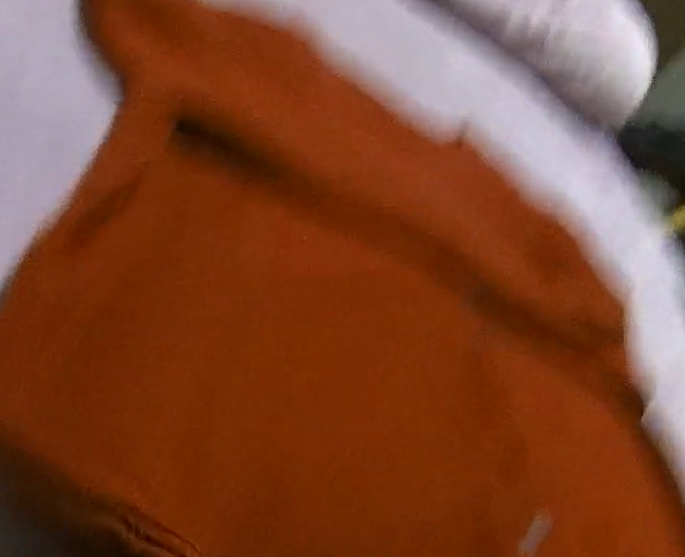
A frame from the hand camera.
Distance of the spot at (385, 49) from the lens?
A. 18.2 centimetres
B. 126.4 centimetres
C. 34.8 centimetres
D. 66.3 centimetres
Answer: D. 66.3 centimetres
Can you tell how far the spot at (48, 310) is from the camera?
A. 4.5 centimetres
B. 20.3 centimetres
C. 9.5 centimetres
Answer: B. 20.3 centimetres
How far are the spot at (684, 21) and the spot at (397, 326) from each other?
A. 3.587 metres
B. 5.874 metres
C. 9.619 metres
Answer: A. 3.587 metres
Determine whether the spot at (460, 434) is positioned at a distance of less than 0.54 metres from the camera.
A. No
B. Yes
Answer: B. Yes
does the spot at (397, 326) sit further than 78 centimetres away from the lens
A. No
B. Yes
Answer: A. No
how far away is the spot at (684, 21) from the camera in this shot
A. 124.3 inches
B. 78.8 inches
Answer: A. 124.3 inches
